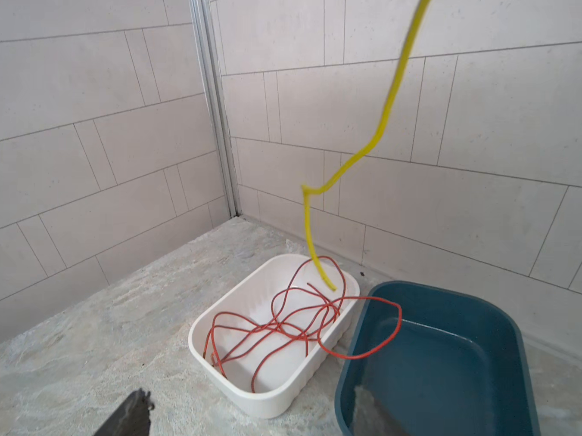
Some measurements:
Q1. 0.79 meters — is point (151, 315) closer than that to the camera? (Y/N)
A1. Y

Q2. Estimate the distance between the camera and point (365, 47). Tell me briefly.
A2. Approximately 0.471 meters.

Q3. Depth reading at point (165, 414)? Tell me briefly.
A3. Point (165, 414) sits about 0.339 meters away.

